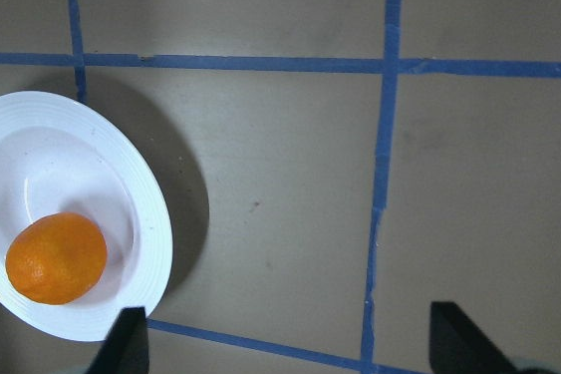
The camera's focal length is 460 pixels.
Q1. Which way is the white round plate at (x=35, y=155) from the gripper, left or right?
A1. left

Q2. From the jaws, how far left or right is the orange? In cm, please. Roughly is fine.
A2. left by 16

Q3. distance from camera to the white round plate? In cm, please. Roughly is fine.
A3. 40

Q4. How much more forward travel do the fingers need to be level with the orange? In cm, please. Roughly is fine.
A4. 19

